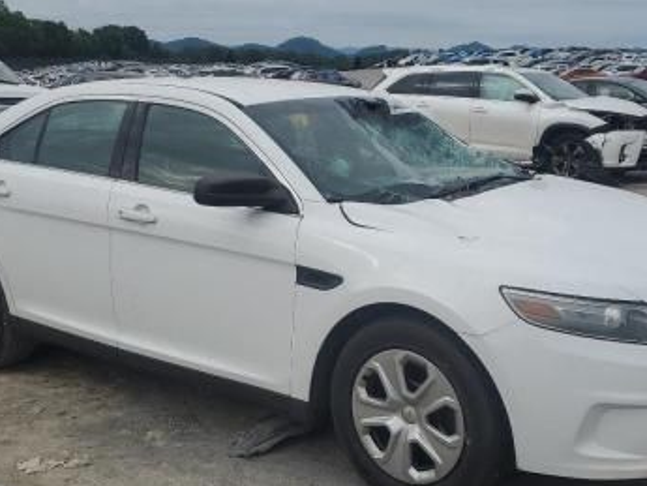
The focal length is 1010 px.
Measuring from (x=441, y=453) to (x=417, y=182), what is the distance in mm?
1289

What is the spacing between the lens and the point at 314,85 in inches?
210

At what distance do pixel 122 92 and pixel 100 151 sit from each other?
0.31m

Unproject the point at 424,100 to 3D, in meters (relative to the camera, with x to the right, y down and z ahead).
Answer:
(1.43, -2.01, 14.28)

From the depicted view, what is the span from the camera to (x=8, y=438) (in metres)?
4.69

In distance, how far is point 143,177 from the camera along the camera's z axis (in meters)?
4.73

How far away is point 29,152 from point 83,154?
457 mm

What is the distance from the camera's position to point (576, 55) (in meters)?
79.0

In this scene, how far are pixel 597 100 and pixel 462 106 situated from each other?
199 cm

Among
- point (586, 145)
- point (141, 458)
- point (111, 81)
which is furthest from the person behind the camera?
point (586, 145)

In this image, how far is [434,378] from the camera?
12.0 feet

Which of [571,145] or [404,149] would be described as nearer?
[404,149]

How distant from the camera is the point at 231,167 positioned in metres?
4.48

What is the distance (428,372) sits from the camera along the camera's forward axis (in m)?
3.69

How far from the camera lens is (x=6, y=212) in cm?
526

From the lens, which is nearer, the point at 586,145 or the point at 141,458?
the point at 141,458

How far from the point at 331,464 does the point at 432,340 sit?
0.96m

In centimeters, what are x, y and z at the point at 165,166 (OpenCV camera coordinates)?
(-73, -35, 470)

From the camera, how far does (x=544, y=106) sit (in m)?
13.6

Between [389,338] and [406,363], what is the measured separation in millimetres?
110

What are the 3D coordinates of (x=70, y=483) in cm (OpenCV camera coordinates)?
(-105, 99, 419)

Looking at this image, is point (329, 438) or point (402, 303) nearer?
point (402, 303)

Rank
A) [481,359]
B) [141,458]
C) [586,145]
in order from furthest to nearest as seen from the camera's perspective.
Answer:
[586,145] > [141,458] > [481,359]
